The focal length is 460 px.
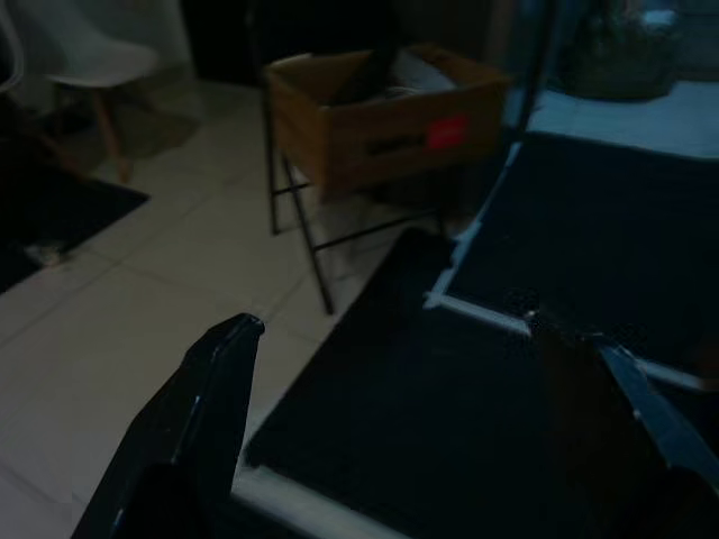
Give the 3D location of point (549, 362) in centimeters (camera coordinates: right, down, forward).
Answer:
(3.9, 2.0, 9.8)

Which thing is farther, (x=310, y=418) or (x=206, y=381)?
(x=310, y=418)

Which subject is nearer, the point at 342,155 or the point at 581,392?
the point at 581,392

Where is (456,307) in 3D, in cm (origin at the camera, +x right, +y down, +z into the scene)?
(23.9, 10.4, 119.6)

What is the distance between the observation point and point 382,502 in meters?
0.835

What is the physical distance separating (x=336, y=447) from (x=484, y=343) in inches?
16.87

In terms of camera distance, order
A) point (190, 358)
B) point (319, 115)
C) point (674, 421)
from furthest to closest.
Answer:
point (319, 115) → point (190, 358) → point (674, 421)

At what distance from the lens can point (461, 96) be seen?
0.912 meters

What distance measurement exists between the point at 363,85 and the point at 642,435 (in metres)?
1.012

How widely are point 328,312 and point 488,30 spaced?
2.679 ft

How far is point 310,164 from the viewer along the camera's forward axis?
0.918 m

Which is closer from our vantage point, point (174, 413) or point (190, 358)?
point (174, 413)

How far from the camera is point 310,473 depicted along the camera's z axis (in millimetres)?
876

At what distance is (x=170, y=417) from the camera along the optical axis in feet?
0.231

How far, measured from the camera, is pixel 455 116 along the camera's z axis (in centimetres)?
93.5

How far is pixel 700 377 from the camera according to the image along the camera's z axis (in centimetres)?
101.8

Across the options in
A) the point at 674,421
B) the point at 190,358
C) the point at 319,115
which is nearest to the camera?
the point at 674,421

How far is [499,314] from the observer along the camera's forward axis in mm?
1173

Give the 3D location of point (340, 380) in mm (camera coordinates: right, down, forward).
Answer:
(-52, 252, 1026)

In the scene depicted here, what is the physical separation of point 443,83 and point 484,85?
0.104 meters

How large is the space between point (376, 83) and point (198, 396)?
102.5cm

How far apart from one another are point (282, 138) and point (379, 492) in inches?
29.36

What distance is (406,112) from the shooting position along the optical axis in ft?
2.888
